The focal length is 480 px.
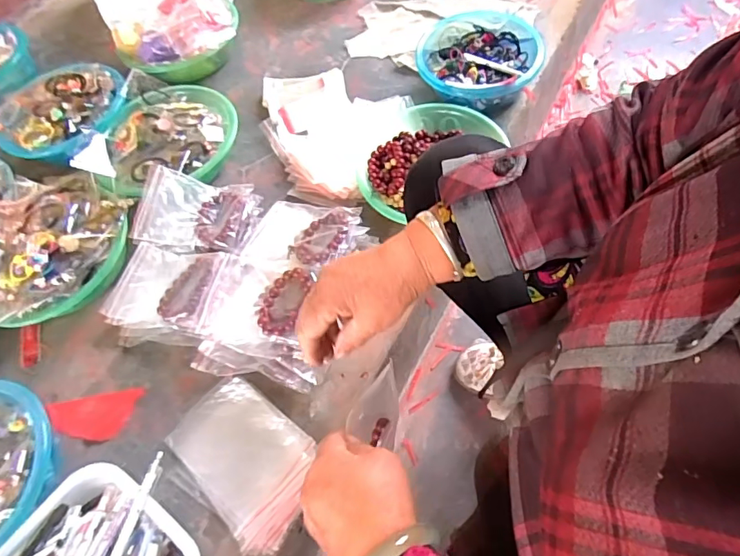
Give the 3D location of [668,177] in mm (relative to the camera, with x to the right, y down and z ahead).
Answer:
(176, -60, 261)

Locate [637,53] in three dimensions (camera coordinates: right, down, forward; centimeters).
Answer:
(65.7, -54.9, 108.1)

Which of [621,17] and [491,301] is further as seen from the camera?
[621,17]

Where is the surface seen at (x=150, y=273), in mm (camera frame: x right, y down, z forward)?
(-323, -9, 773)

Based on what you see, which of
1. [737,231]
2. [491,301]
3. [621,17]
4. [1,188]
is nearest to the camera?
[737,231]

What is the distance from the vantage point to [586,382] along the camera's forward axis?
218 mm

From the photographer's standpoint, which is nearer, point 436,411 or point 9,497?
point 9,497

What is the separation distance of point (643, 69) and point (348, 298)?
1.068m

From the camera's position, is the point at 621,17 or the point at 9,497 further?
the point at 621,17

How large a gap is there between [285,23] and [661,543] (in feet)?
3.826

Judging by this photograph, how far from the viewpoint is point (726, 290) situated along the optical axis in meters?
0.173

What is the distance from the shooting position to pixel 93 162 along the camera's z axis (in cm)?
83.6

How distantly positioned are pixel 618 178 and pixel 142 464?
66.7 cm

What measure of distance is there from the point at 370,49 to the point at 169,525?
2.881ft

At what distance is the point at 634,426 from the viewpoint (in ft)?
0.604

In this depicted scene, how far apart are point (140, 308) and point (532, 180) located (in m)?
0.606

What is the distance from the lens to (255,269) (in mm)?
733

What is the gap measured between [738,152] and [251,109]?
0.890 m

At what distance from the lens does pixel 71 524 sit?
1.885 feet

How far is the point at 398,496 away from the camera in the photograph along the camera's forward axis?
328 millimetres

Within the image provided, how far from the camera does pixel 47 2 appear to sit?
128.6 cm

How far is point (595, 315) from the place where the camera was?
0.752 ft

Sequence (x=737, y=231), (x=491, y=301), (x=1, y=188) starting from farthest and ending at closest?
(x=1, y=188)
(x=491, y=301)
(x=737, y=231)
